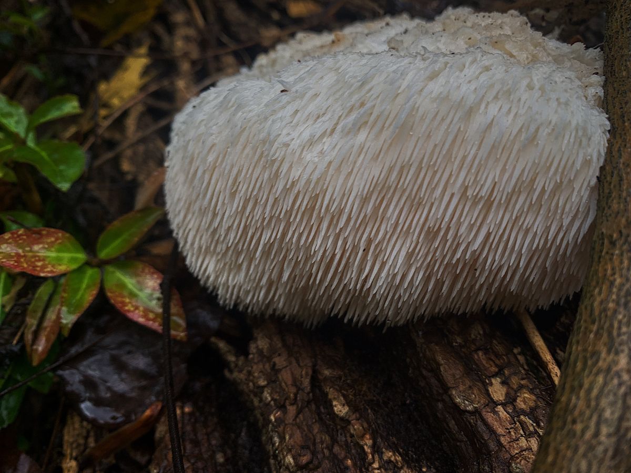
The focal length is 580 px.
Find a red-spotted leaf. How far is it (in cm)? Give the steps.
Pixel: (42, 321)
Endpoints: (33, 366), (51, 279)
Size in the image = sqrt((51 - 33)^2 + (366 - 279)^2) = 89 px
Real size ≈ 3.9 cm
Depth = focal length * real size / size in the image = 580 * 3.9 / 89 = 25.4 cm
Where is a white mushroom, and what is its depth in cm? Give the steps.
Pixel: (392, 173)
Endpoints: (168, 204), (603, 141)
Size in the image = sqrt((603 - 168)^2 + (204 - 141)^2) = 440 px
Real size ≈ 15.6 cm
Depth = focal length * real size / size in the image = 580 * 15.6 / 440 = 20.6 cm
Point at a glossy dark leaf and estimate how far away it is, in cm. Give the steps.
Pixel: (116, 368)
Endpoints: (59, 376), (186, 358)
Size in the image = sqrt((186 - 59)^2 + (376 - 358)^2) = 128 px
Real size ≈ 5.9 cm
Depth = focal length * real size / size in the image = 580 * 5.9 / 128 = 26.7 cm
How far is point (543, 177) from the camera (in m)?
0.187
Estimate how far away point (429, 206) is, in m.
0.196
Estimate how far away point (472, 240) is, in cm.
19.8
